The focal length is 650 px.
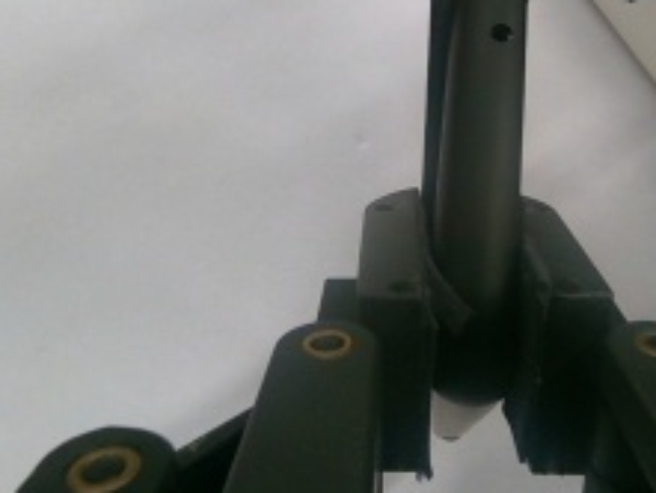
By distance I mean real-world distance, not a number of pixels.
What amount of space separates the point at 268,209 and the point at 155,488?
0.712ft

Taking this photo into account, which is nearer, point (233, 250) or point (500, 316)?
point (500, 316)

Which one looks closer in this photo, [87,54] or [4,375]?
[4,375]

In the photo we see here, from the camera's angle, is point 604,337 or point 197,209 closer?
point 604,337

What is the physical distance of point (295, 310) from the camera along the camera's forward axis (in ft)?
0.87

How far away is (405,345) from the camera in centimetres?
8.1

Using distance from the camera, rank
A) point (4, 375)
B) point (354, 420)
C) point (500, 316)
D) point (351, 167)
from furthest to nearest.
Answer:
1. point (351, 167)
2. point (4, 375)
3. point (500, 316)
4. point (354, 420)

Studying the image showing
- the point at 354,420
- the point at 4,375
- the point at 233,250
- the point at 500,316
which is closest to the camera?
the point at 354,420

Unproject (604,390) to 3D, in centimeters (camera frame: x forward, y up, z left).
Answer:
(7.2, -1.7, -3.2)

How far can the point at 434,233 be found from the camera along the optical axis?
0.321 ft

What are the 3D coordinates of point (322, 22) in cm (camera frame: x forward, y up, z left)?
(29.9, 10.4, 0.2)

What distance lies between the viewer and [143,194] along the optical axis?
0.26 meters

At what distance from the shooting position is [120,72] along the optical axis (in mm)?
269

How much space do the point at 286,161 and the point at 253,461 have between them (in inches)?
8.95

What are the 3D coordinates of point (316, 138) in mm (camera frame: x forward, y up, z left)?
(285, 48, 5)

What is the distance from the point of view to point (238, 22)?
288mm

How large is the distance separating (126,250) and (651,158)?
26.9cm

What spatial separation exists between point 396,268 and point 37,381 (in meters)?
0.19

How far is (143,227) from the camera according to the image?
0.26m

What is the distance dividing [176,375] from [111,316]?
33 millimetres

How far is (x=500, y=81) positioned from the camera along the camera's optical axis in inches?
3.80

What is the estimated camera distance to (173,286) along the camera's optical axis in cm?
25.5

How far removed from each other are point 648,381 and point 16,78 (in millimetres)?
258
